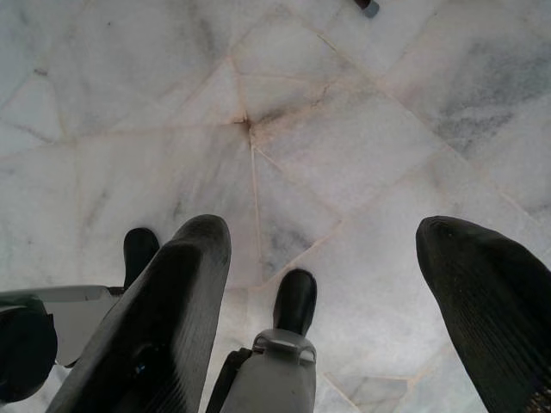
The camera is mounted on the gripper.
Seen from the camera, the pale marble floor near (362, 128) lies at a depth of sixty-four centimetres.
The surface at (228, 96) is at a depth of sixty-seven centimetres.
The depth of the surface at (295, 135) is sixty-five centimetres.
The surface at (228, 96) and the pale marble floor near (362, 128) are twenty-six centimetres apart.
